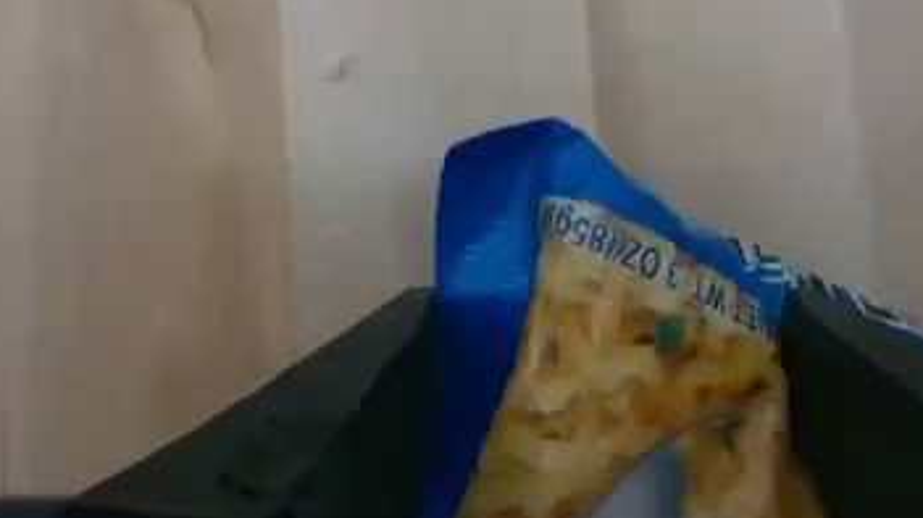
The side-to-side move that centers the gripper on the blue-and-yellow packet at <606, 406> is 0.1 inches to the left.
